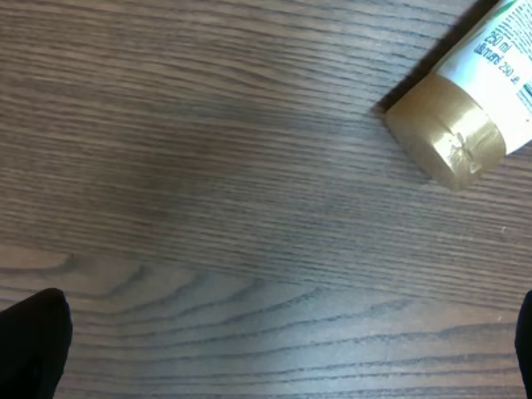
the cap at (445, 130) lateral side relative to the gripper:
Right
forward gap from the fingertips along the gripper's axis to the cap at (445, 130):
9 cm
